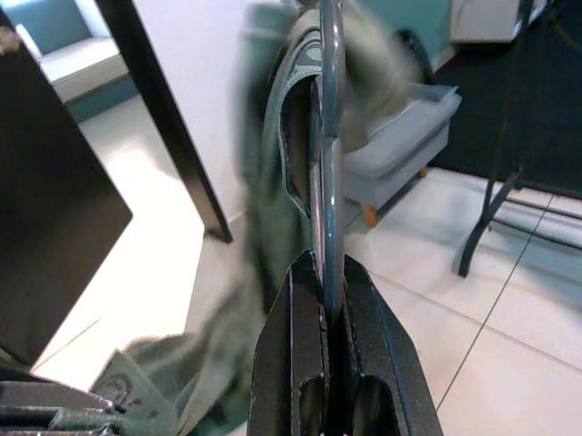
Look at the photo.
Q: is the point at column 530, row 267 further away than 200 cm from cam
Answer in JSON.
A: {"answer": false}
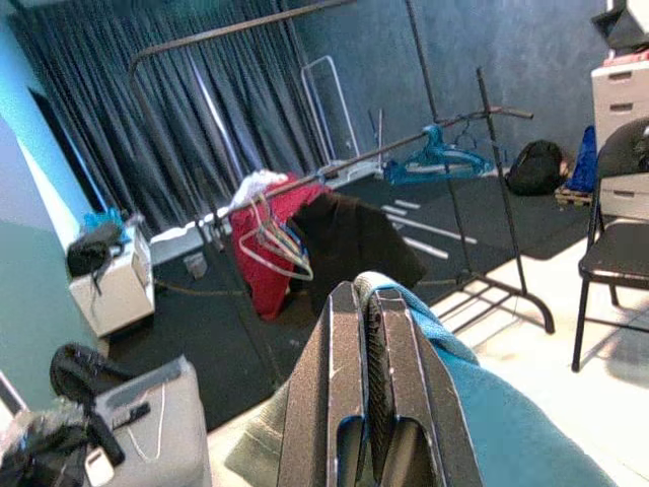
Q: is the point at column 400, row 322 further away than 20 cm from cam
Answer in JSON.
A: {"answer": false}
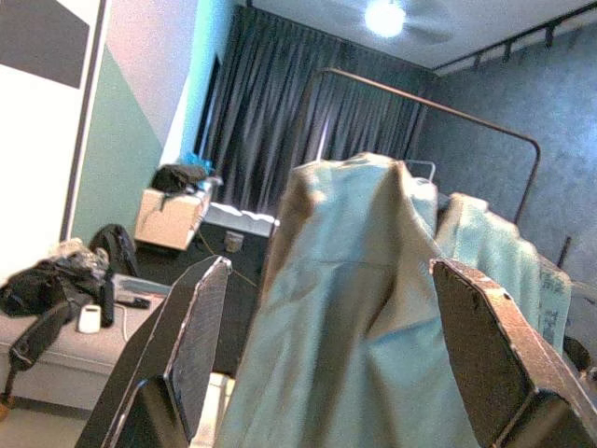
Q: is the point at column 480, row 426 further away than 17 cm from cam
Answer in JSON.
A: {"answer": false}
